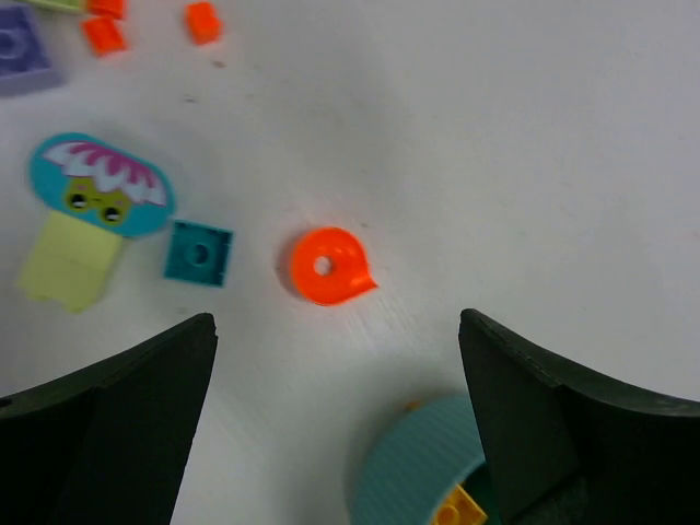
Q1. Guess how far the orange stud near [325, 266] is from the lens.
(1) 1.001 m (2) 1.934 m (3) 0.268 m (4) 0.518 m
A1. (3)

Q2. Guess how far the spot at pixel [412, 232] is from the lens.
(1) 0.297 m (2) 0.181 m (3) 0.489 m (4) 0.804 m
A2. (1)

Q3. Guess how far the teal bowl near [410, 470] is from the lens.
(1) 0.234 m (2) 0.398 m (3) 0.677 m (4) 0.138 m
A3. (1)

